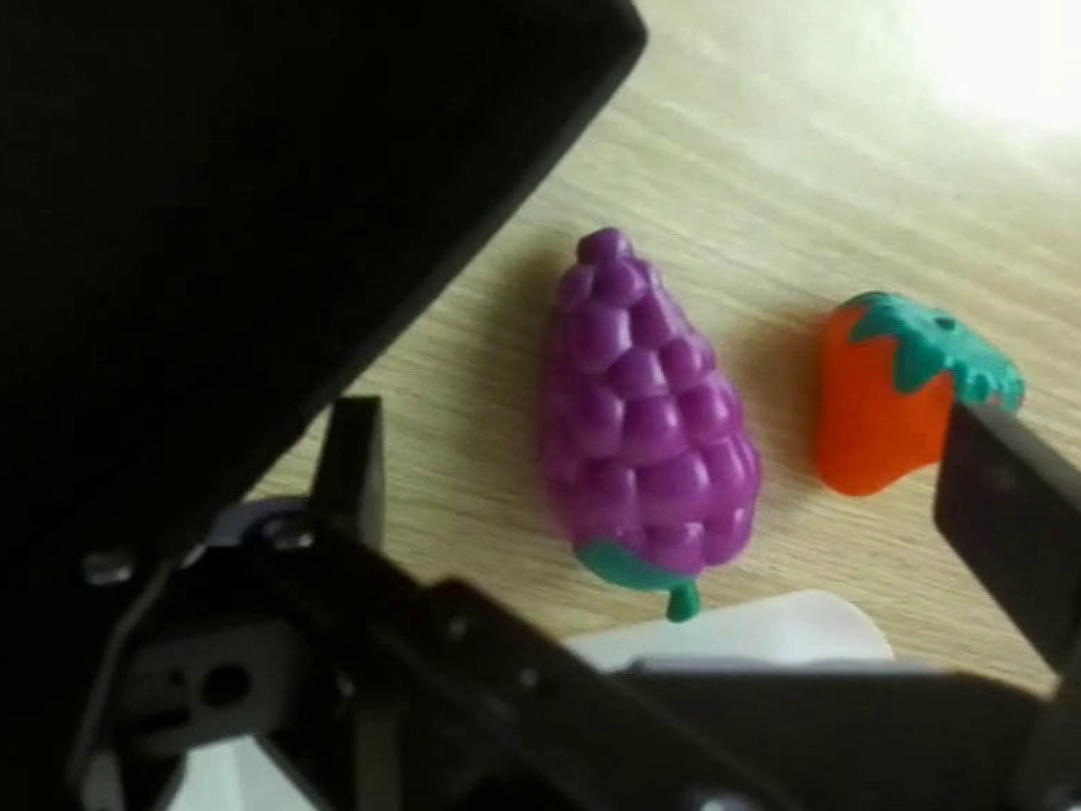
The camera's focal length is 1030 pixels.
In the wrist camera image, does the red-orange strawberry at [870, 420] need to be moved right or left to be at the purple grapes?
Left

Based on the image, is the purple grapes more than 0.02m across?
Yes

